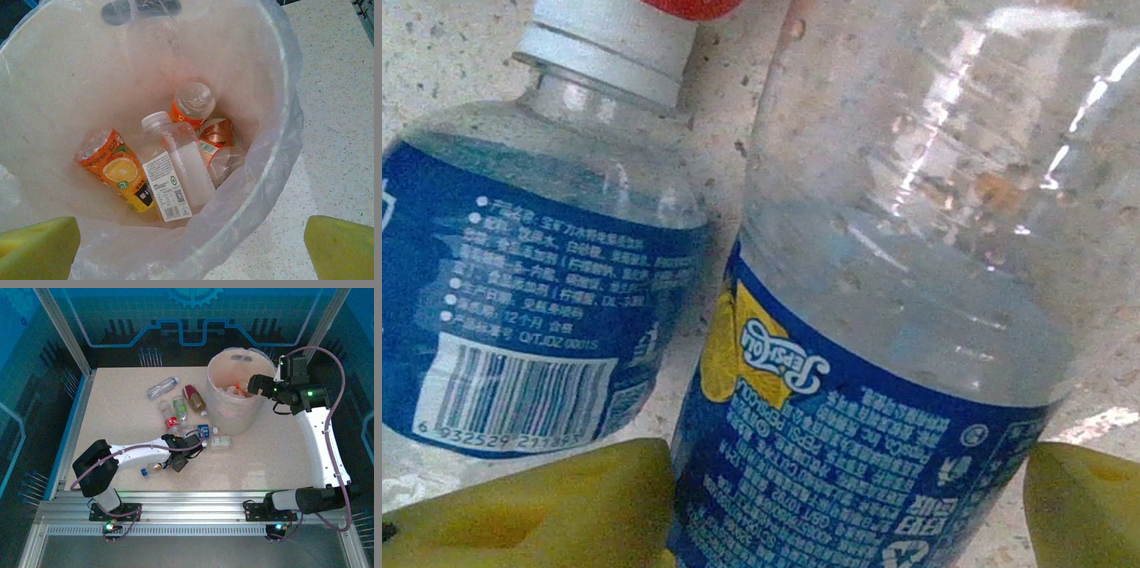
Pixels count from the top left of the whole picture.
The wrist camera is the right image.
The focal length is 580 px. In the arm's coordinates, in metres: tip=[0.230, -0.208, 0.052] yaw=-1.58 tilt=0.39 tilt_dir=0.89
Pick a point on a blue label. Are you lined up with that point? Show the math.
Blue label: at (827, 459)
Where the gripper would land: (849, 469)
Error right in the image ≈ 0.002 m
Error up in the image ≈ 0.011 m
Image right, in the arm's axes = (cos(yaw), sin(yaw)) = (cos(-1.58), sin(-1.58)) = (-0.009, -1.000)
Image up, in the arm's axes = (-sin(yaw), cos(yaw)) = (1.000, -0.009)
Move = error right × image right + error up × image up = 0.002 × (-0.009, -1.000) + 0.011 × (1.000, -0.009) = (0.011, -0.002) m
Goal = tip + move = (0.230, -0.208) + (0.011, -0.002) = (0.241, -0.210) m
Distance to move = √(0.011² + (-0.002)²) = 0.011 m
Lined up (within 0.02 m)? 0.011 < 0.02, so yes
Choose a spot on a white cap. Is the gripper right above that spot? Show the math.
White cap: at (607, 34)
Where the gripper would land: (849, 469)
Error right in the image ≈ -0.050 m
Error up in the image ≈ 0.071 m
Image right, in the arm's axes = (cos(yaw), sin(yaw)) = (cos(-1.58), sin(-1.58)) = (-0.009, -1.000)
Image up, in the arm's axes = (-sin(yaw), cos(yaw)) = (1.000, -0.009)
Move = error right × image right + error up × image up = -0.050 × (-0.009, -1.000) + 0.071 × (1.000, -0.009) = (0.071, 0.049) m
Goal = tip + move = (0.230, -0.208) + (0.071, 0.049) = (0.301, -0.159) m
Distance to move = √(0.071² + 0.049²) = 0.086 m
Lined up (within 0.02 m)? 0.086 ≥ 0.02, so no
